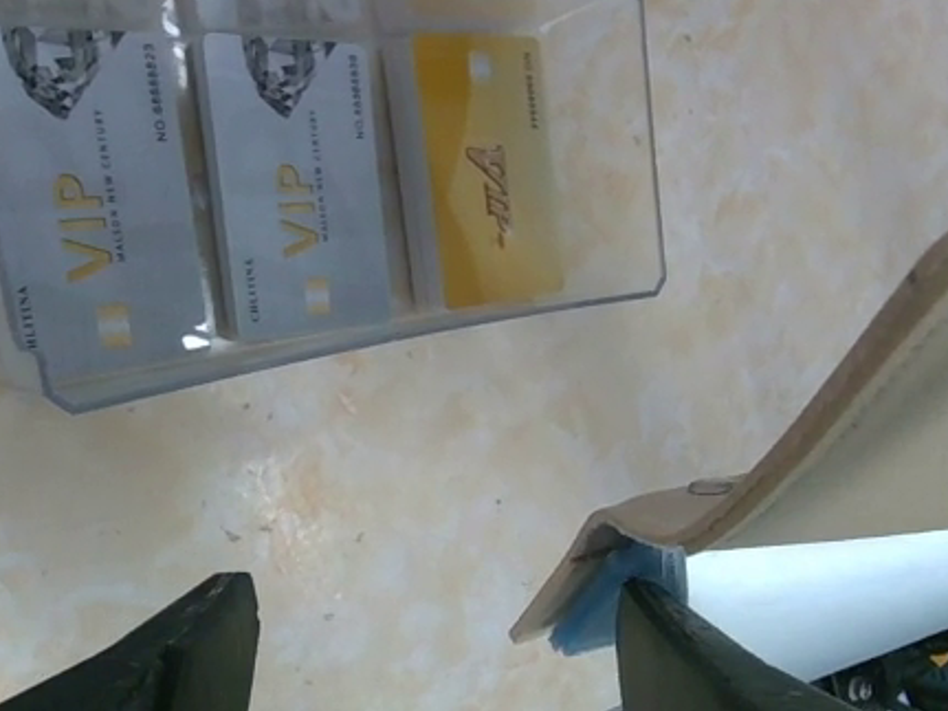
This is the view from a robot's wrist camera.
Next: overall length of the silvery card near (287, 86).
86 mm
I'd like the real length of the yellow-orange credit card near (474, 69), please.
87 mm
